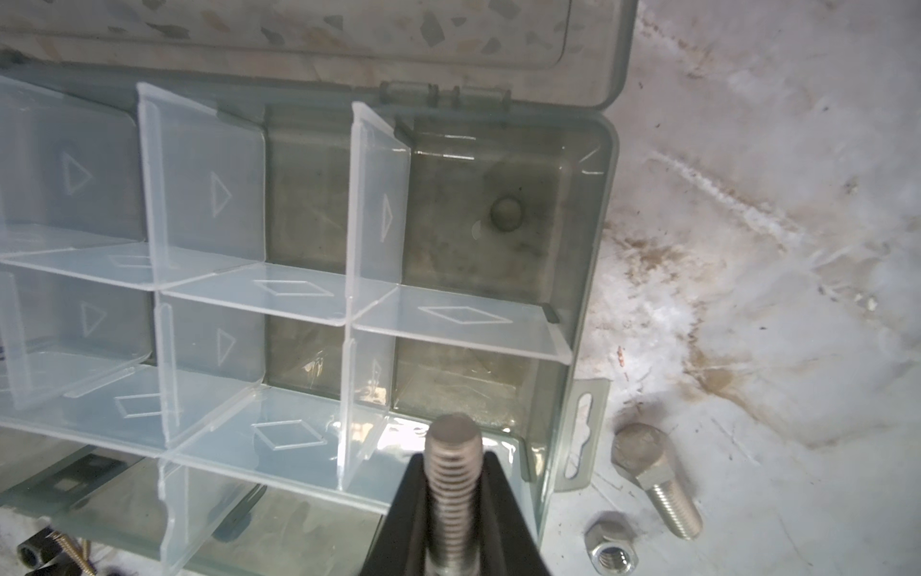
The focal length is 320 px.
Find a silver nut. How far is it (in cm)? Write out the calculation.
Location: (609, 546)
Opposite edges: (589, 555), (630, 541)
Span in the image = √((630 - 589)² + (555 - 541)²) = 43 px
True span ≈ 2.2 cm
Distance from the camera = focal length × true span / span in the image = 320 × 2.2 / 43 = 16.4 cm
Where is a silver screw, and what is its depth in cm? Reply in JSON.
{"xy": [641, 462], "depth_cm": 13.9}
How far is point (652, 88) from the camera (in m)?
0.13
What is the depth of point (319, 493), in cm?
11.9
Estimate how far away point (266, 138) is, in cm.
15.5
